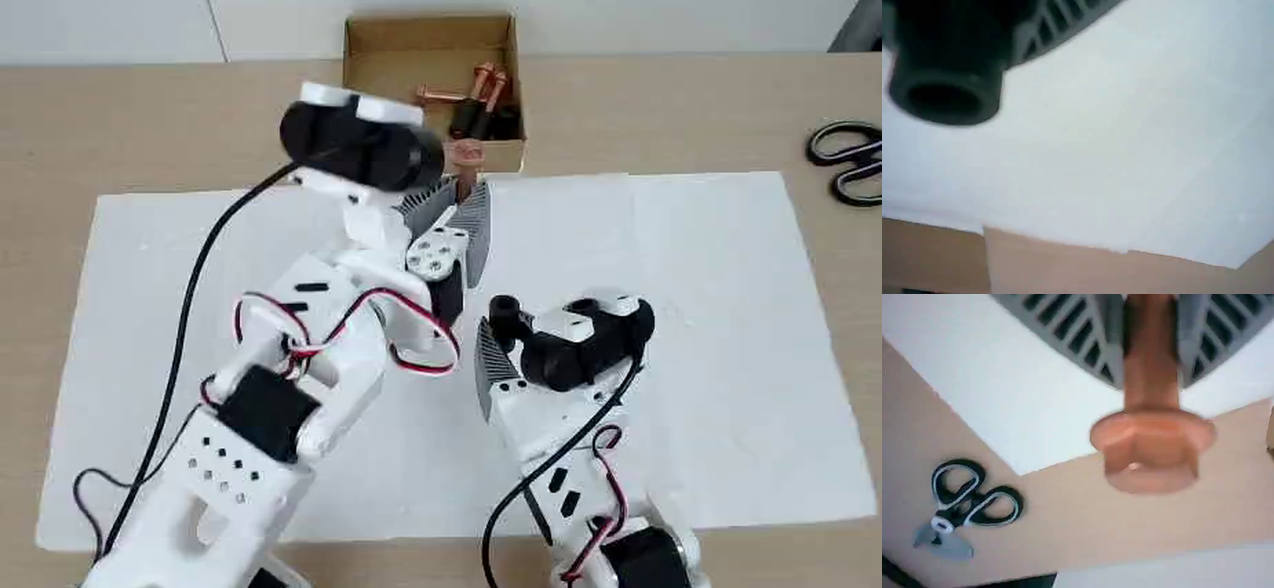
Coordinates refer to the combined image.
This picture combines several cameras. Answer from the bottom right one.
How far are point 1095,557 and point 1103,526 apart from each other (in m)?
0.035

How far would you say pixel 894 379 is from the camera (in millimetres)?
288

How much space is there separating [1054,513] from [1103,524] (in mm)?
61

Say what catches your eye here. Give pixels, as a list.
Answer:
- copper bolt (1150,426)

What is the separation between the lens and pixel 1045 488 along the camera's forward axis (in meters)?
0.316

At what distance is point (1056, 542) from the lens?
308 millimetres

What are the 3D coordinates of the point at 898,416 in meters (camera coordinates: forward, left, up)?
(0.297, 0.184, 0.022)

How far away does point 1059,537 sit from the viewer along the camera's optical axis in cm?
30.9

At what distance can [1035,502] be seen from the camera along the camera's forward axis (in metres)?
0.313

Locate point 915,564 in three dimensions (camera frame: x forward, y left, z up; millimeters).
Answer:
(311, 174, -142)

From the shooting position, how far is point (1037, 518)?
0.309m

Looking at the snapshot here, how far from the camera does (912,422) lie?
300mm

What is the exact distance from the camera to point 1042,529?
30.7 cm
